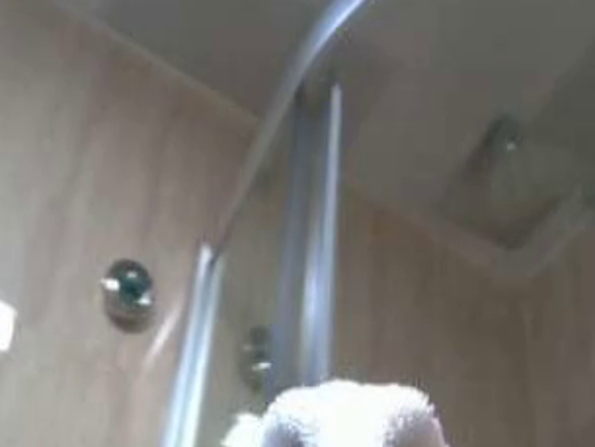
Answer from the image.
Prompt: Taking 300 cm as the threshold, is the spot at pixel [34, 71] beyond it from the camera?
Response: nope

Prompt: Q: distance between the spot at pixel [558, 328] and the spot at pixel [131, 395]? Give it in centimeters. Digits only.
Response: 102.3

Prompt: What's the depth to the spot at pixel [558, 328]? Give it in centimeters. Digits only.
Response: 152.2

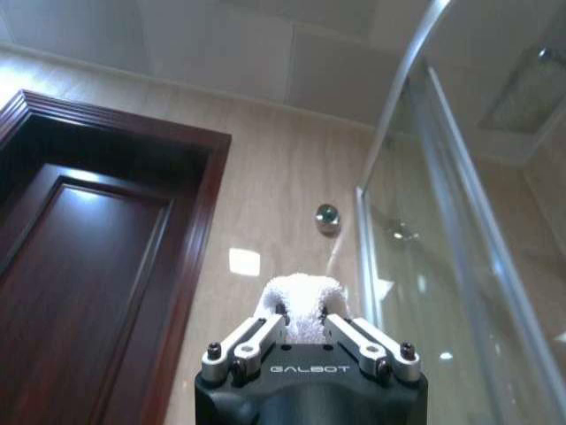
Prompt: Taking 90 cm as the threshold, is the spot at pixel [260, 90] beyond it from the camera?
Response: yep

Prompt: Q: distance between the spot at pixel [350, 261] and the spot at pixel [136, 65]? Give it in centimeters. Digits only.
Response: 114.9

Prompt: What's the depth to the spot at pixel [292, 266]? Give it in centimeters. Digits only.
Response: 95.1

